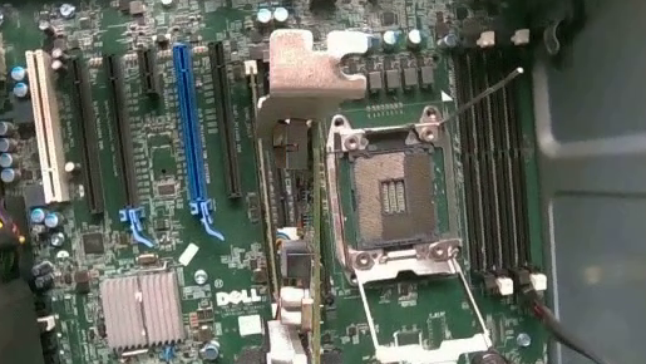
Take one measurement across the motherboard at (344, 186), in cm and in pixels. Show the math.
Physical span: about 30.7 cm
Edges: (28, 209), (536, 173)
Span in the image = sqrt((536 - 28)^2 + (209 - 173)^2) = 509 px
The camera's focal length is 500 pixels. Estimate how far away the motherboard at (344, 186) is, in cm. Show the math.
Depth = focal length * physical span / span in the image = 500 * 30.7 / 509 = 30.2 cm
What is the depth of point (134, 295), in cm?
28.9
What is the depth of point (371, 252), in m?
0.30
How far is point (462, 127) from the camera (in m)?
0.29
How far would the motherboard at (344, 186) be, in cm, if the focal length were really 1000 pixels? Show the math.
Depth = focal length * physical span / span in the image = 1000 * 30.7 / 509 = 60.3 cm
